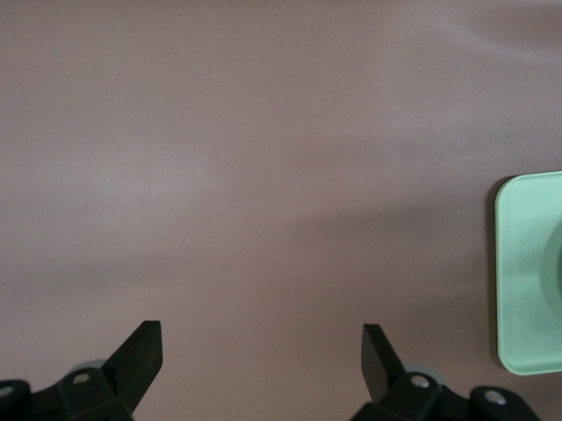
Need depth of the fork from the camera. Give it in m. Not found.
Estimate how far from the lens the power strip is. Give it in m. No power strip in view.
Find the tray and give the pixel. (531, 272)
